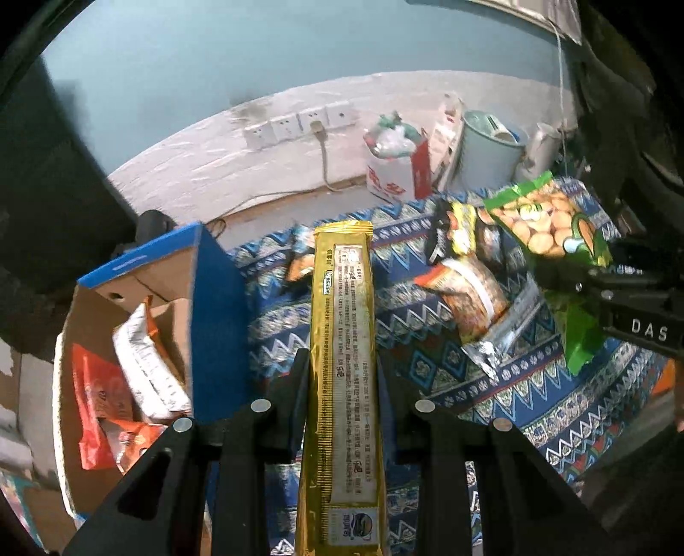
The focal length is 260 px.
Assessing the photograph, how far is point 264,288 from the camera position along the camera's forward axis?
28.8 cm

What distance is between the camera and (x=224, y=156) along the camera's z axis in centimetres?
68.9

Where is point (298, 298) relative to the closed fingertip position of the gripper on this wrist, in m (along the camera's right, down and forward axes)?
(-0.044, -0.024, 0.144)

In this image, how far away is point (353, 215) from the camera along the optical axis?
320 millimetres

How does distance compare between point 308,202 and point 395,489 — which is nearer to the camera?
point 395,489

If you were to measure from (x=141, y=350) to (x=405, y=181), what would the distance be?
2.312ft

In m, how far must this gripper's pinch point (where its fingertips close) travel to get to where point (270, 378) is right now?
0.14

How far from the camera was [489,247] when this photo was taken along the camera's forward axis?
273mm

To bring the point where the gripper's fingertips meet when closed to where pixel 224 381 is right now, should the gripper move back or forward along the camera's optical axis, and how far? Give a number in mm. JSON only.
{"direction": "forward", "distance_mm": 57}

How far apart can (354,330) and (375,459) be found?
0.190ft

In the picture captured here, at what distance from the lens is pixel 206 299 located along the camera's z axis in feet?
0.64

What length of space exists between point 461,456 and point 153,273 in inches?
12.61

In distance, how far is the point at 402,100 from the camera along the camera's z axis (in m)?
0.65

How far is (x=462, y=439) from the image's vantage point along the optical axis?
0.06m

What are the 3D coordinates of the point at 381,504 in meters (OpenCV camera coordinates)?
(0.015, 0.080, 0.073)

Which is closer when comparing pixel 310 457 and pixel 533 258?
pixel 310 457

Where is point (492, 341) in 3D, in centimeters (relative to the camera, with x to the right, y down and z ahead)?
(15.2, 5.3, 22.7)

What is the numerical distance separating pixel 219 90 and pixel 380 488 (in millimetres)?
824

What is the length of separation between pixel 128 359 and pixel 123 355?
0.036ft

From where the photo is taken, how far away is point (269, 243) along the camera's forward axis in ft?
1.03

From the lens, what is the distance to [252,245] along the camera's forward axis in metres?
0.32

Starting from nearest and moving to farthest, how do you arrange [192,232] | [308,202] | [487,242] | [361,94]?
[192,232]
[487,242]
[361,94]
[308,202]

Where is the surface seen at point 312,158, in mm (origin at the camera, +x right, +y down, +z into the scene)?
(-91, -426, 787)

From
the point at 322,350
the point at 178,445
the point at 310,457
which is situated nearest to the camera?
the point at 178,445

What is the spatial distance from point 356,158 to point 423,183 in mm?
253

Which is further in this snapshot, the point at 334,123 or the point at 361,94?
the point at 334,123

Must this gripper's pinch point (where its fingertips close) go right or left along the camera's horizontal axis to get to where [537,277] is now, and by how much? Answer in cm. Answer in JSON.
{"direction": "right", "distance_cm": 12.8}
